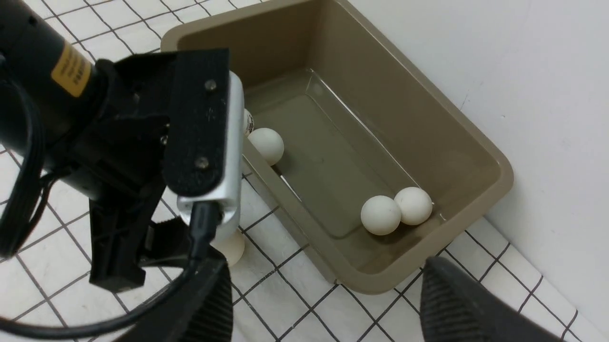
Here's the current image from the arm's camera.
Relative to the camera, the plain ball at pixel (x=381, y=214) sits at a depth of 41.8 centimeters.
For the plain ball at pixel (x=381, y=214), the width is 3.8 centimeters.
